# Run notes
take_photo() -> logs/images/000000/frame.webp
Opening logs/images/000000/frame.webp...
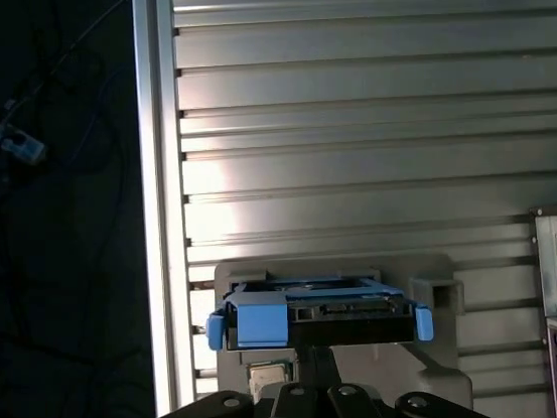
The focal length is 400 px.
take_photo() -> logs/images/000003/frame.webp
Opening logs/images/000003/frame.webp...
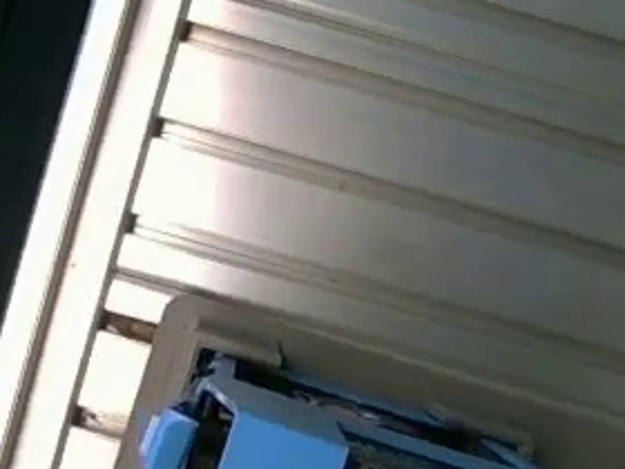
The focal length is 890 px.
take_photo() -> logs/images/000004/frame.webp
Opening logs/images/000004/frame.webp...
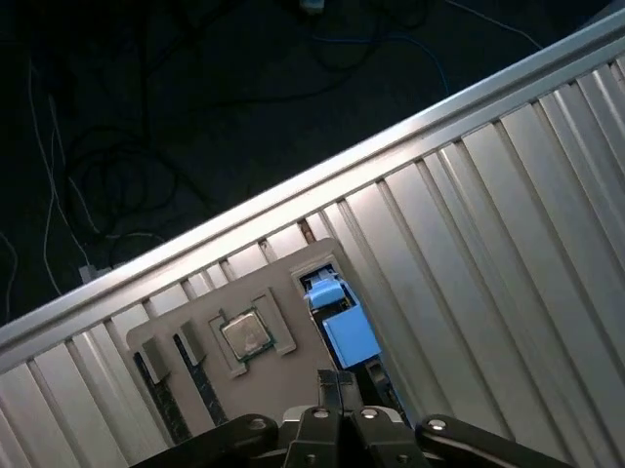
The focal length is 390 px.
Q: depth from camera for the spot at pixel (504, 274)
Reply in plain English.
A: The depth is 35.0 centimeters.
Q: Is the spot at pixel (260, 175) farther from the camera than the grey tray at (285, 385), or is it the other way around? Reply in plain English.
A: The spot at pixel (260, 175) is the farther one.
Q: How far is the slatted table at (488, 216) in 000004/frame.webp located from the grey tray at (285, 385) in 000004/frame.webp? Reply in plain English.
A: The distance is about 23.9 centimeters.
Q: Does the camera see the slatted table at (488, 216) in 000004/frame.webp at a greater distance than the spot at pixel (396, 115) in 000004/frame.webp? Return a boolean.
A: False
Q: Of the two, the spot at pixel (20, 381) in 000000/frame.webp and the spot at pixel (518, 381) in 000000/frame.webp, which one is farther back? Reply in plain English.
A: That would be the spot at pixel (20, 381) in 000000/frame.webp.
